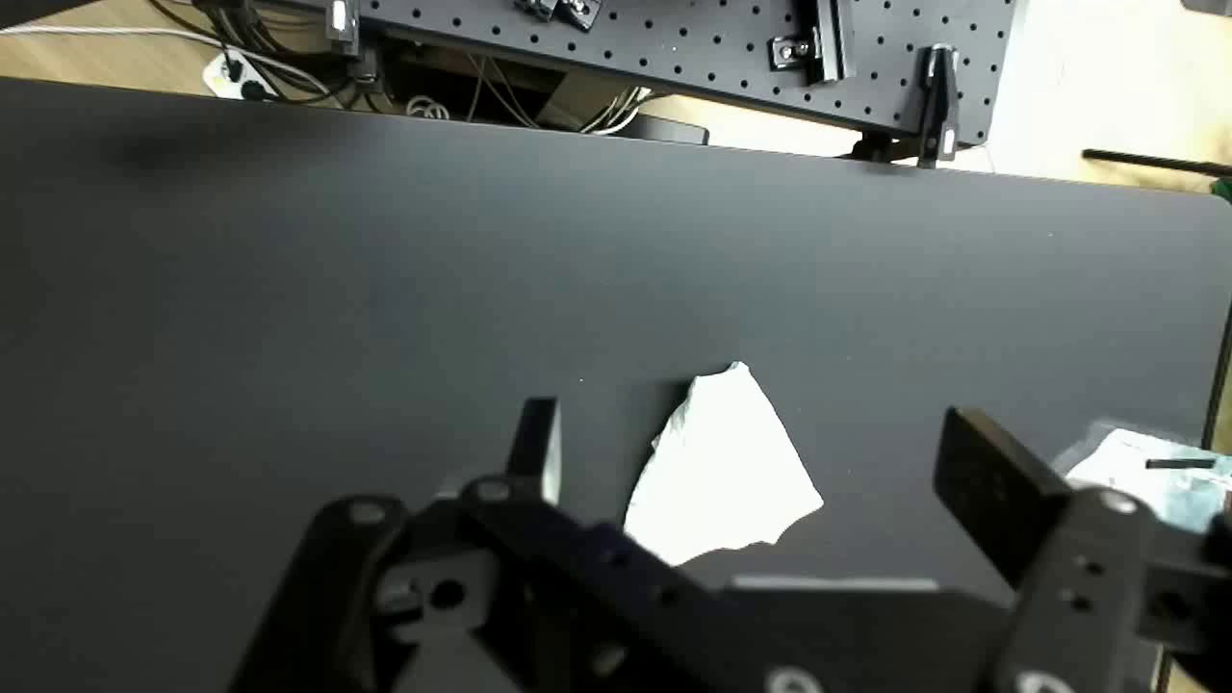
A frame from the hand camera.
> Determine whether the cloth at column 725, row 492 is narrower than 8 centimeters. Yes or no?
No
